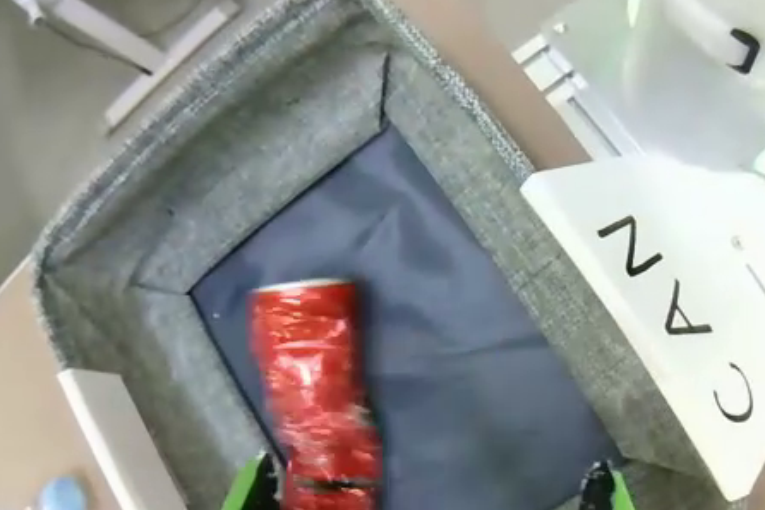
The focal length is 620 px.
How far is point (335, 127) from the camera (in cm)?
32.7
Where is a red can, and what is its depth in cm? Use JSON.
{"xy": [316, 407], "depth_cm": 30.2}
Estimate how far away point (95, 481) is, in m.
0.391
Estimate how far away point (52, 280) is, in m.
0.290
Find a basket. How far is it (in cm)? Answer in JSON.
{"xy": [127, 234], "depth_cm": 31.8}
